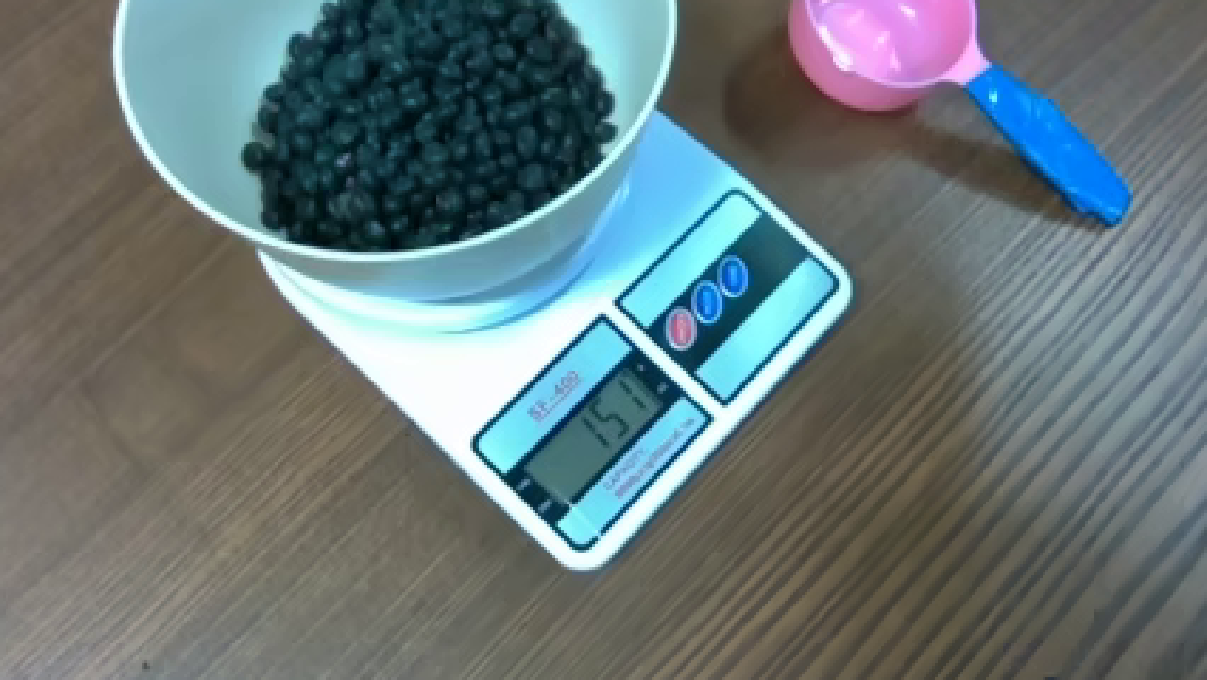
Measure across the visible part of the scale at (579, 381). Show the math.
Physical size ≈ 15.0 cm
Opposite edges: (421, 426), (697, 141)
Apparent size = √((697 − 421)² + (426 − 141)²) = 397 px
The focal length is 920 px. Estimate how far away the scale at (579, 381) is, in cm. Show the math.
Depth = focal length × physical size / apparent size = 920 × 15.0 / 397 = 34.8 cm
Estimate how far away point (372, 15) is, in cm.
33.0
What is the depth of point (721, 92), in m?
0.389
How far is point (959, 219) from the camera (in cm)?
37.2
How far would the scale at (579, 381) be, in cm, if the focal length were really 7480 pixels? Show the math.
Depth = focal length × physical size / apparent size = 7480 × 15.0 / 397 = 282.6 cm
